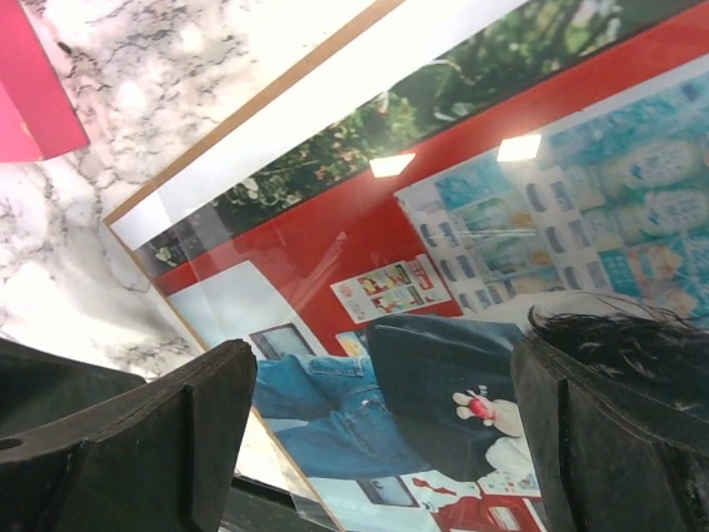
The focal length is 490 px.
If something struck the pink bar at (x=40, y=125) on its right as seen in the photo, would the pink bar at (x=40, y=125) move toward the edge or the middle of the frame?
[1] the middle [2] the edge
Answer:
2
Which way could the pink bar at (x=40, y=125) slide in the image and risk hitting the thin brown strip at (x=276, y=88), left or right?
[1] right [2] left
Answer:
1
